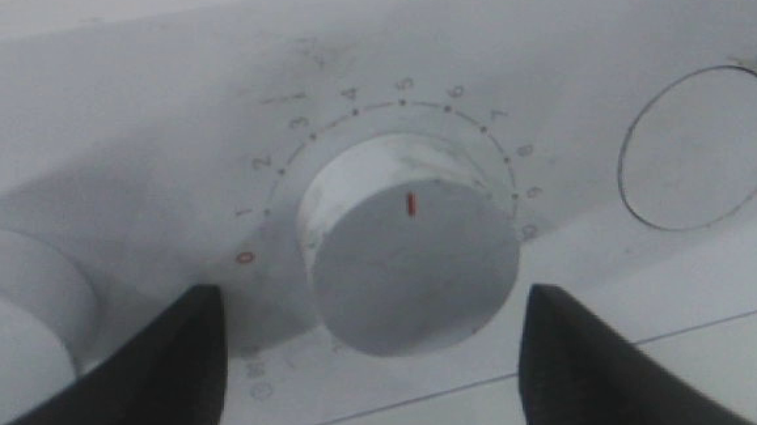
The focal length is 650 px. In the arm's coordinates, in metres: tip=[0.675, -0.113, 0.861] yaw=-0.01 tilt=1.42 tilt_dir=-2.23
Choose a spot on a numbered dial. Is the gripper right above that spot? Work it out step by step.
Numbered dial: at (409, 255)
Where the gripper would land: (375, 332)
Offset right in the picture ≈ -0.010 m, ignoring height (the point only appears right of the landing spot because of the viewpoint)
Offset up in the picture ≈ 0.018 m
Picture right, in the arm's axes = (cos(yaw), sin(yaw)) = (cos(-0.01), sin(-0.01)) = (1.000, -0.010)
Picture up, in the arm's axes = (-sin(yaw), cos(yaw)) = (0.010, 1.000)
Move = offset right × picture right + offset up × picture up = -0.010 × (1.000, -0.010) + 0.018 × (0.010, 1.000) = (-0.010, 0.018) m
Target = tip + move = (0.675, -0.113) + (-0.010, 0.018) = (0.665, -0.095) m
Distance to move = √((-0.010)² + 0.018²) = 0.021 m
Lined up (within 0.02 m)? 0.021 ≥ 0.02, so no
